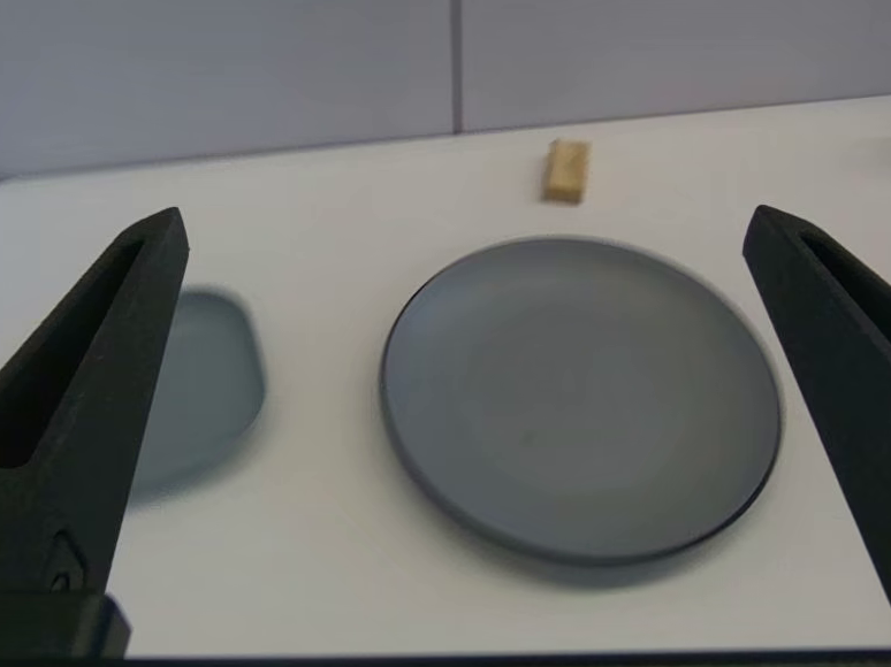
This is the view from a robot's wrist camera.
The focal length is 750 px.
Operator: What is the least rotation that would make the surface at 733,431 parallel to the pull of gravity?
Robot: Around 72 deg
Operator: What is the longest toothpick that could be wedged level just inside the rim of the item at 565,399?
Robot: Around 0.204 metres
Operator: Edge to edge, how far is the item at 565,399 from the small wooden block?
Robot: Around 0.065 metres
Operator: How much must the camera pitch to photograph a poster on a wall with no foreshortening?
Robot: Around 50 deg
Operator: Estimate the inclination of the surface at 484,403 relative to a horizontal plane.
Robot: Around 3 deg
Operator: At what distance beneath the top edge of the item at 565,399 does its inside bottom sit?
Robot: Around 0.015 metres
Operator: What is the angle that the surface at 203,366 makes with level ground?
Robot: Around 4 deg
